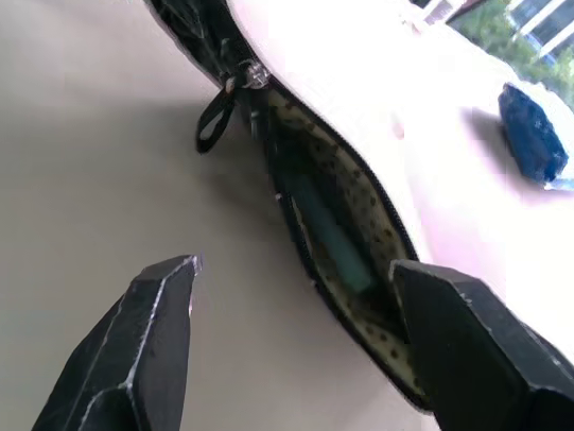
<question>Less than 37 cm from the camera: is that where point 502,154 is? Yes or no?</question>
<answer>no</answer>
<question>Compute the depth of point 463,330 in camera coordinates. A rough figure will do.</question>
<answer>approx. 7 cm</answer>
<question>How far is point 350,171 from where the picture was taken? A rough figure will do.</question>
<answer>approx. 18 cm</answer>
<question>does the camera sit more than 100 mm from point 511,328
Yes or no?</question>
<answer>no</answer>
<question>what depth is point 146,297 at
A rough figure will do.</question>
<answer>approx. 7 cm</answer>
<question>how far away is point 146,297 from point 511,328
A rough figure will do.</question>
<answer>approx. 6 cm</answer>
